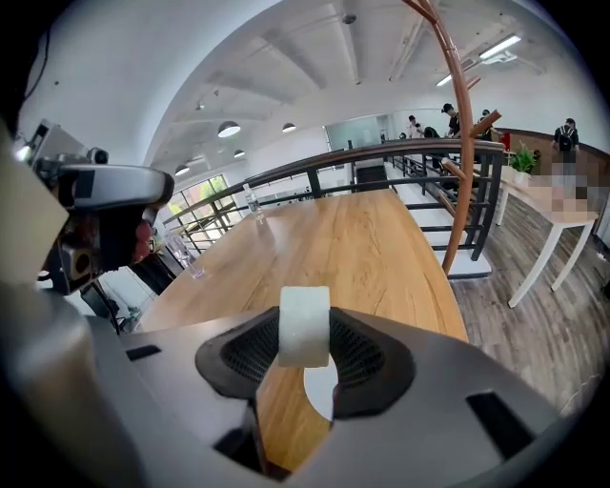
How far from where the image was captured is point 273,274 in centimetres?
42.1

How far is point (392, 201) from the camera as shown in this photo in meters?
0.578

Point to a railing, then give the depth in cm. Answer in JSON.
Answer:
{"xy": [426, 148], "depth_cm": 58.0}

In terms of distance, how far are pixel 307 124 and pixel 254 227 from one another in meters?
5.903

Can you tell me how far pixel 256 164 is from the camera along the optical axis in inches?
238.16

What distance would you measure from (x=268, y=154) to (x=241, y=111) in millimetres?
2257

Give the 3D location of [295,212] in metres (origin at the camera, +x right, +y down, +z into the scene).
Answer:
(-0.058, -0.152, 0.797)

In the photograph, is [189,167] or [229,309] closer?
[229,309]

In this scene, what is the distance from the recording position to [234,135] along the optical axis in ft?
15.503

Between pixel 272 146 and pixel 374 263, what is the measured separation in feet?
22.131

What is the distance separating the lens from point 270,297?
1.146ft

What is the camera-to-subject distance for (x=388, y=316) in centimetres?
22.7

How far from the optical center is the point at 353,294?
0.291 m

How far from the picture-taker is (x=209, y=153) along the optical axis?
4.386 meters

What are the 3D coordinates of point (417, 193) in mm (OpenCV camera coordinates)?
(1865, -769, 1986)

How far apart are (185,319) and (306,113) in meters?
6.506

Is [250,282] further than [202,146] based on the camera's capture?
No

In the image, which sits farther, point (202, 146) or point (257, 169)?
point (257, 169)

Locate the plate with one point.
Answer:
[322, 389]
